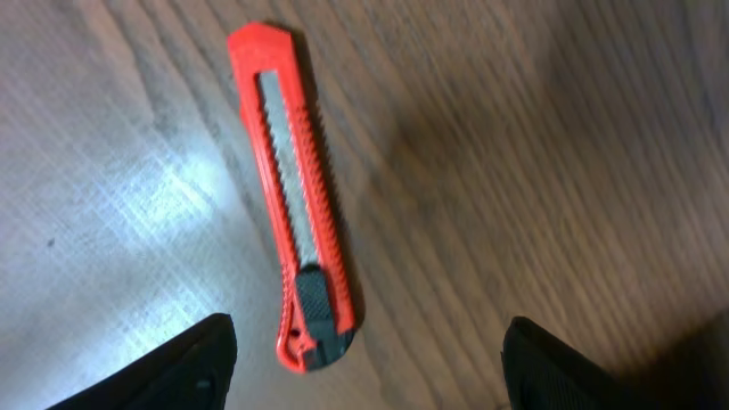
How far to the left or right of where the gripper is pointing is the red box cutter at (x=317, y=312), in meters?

For the red box cutter at (x=317, y=312): 0.02 m to the left.

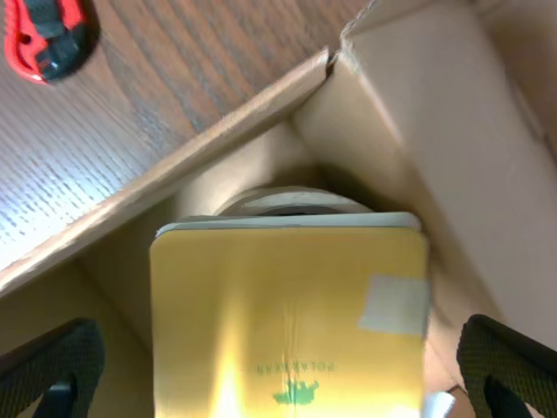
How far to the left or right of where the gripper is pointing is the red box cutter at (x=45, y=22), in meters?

For the red box cutter at (x=45, y=22): 0.10 m to the left.

